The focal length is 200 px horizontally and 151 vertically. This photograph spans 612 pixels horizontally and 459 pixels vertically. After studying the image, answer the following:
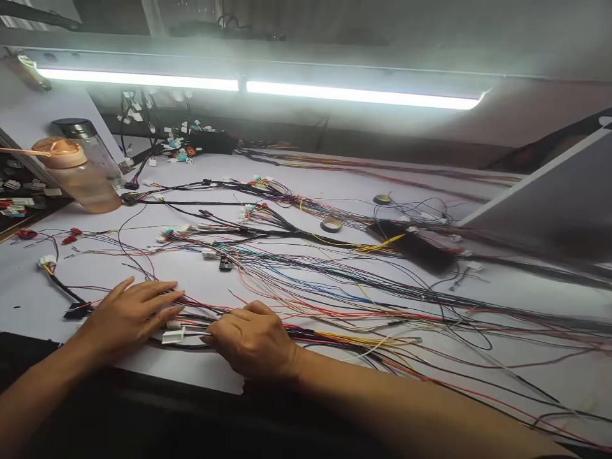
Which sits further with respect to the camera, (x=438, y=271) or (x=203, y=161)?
(x=203, y=161)

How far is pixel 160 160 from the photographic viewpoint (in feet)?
1.99

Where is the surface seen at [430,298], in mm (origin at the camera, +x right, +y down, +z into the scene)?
(200, 154, 399)

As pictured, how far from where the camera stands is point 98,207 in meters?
0.36

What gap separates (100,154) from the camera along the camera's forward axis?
0.37 metres

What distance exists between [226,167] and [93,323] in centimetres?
61.7

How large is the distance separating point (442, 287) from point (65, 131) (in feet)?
2.74

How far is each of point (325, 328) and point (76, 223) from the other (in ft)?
1.83

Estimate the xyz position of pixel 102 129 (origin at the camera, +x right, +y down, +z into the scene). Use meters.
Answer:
(-0.540, -0.361, 0.423)

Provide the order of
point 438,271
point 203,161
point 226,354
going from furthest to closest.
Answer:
point 203,161 → point 438,271 → point 226,354

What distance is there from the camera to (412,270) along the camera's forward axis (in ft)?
1.46

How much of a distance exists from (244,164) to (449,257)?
0.65 m

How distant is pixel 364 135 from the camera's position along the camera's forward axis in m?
1.55

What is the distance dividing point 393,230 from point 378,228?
1.22 inches

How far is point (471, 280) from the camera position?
1.527 ft

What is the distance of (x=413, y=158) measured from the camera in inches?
65.63

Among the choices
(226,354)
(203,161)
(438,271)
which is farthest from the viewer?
(203,161)

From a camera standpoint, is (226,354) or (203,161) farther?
(203,161)

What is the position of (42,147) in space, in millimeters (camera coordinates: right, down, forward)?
(-440, -186, 243)

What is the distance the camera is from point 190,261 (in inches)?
18.95

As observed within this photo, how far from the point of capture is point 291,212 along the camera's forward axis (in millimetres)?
499

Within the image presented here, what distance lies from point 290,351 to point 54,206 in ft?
2.12
